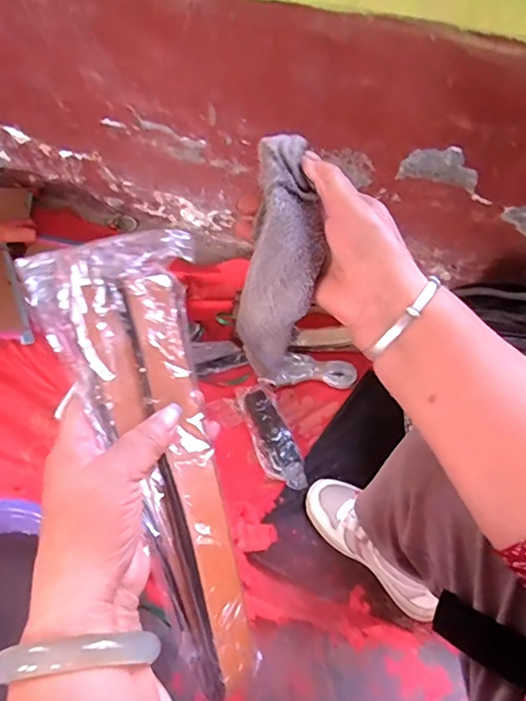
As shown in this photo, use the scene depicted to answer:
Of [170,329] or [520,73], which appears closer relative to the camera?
[170,329]

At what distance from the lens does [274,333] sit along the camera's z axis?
13.97 inches

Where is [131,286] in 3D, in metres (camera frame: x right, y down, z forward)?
(-0.080, -0.039, 0.317)

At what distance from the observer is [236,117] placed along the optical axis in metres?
0.94

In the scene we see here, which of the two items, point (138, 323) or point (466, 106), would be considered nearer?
point (138, 323)

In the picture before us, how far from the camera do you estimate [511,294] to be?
2.915ft

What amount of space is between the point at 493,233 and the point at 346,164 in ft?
1.01

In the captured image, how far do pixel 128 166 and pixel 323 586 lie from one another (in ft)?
2.95

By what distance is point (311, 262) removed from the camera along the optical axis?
0.35 m

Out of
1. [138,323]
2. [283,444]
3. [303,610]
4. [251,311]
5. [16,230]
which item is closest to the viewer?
[138,323]

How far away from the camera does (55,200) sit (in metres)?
1.25

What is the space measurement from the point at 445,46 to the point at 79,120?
699 millimetres

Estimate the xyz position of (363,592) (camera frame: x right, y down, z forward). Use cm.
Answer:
(14.6, 35.1, 75.1)

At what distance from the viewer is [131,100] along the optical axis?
0.98 meters

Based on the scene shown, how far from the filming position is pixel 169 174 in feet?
3.59

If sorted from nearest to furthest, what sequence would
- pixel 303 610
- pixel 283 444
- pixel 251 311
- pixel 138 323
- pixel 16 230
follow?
pixel 138 323 → pixel 251 311 → pixel 303 610 → pixel 283 444 → pixel 16 230

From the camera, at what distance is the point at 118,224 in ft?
3.96

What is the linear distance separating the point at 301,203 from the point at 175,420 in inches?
6.69

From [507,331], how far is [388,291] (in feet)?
2.11

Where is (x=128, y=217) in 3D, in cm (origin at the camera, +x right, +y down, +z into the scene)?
(-31.5, -31.2, 120.8)

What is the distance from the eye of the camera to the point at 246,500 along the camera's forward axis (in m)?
0.83

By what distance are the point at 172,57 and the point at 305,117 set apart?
0.25 metres

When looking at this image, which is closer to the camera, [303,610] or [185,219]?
[303,610]
